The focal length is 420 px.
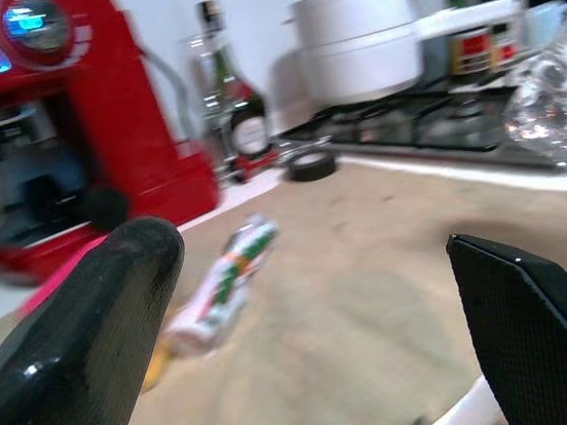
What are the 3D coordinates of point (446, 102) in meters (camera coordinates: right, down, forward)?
(0.236, -0.161, 0.605)

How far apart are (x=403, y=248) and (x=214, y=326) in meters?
0.15

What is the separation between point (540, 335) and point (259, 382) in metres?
0.18

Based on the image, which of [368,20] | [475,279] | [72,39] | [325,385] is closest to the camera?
[475,279]

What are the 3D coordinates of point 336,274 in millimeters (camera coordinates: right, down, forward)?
(38, 45, 305)

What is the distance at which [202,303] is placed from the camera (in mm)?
266

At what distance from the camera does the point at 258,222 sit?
35.6 cm

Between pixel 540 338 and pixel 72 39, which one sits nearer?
pixel 540 338

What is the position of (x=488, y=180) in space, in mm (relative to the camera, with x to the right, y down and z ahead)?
(193, -31, 394)

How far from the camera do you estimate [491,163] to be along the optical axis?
1.380 ft

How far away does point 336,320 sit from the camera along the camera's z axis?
0.26 m

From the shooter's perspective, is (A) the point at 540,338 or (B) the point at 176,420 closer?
(A) the point at 540,338

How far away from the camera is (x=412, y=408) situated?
193 millimetres

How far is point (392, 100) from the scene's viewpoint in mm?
667

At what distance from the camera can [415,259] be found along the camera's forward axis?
301 mm

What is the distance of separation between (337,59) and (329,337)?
0.49 meters

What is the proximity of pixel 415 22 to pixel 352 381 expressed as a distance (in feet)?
1.98

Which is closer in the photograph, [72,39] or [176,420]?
[176,420]

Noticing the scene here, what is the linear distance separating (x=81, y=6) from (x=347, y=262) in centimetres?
35.8

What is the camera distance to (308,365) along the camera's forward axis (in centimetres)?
23.0

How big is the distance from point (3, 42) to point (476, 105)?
1.858 ft

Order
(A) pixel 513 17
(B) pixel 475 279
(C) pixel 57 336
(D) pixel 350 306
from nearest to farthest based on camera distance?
(C) pixel 57 336 → (B) pixel 475 279 → (D) pixel 350 306 → (A) pixel 513 17

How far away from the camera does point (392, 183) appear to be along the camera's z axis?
17.36 inches
